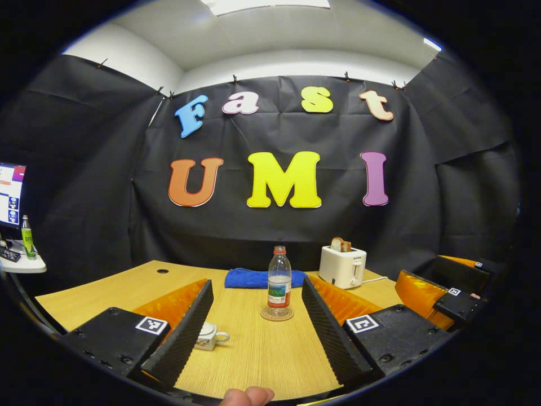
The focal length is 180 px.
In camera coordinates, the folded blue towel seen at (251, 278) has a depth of 24 in.
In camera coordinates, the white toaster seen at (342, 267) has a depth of 20 in.
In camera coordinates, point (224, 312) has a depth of 15 in.
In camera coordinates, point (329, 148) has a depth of 30 in.
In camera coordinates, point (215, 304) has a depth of 16 in.
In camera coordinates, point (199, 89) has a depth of 37 in.
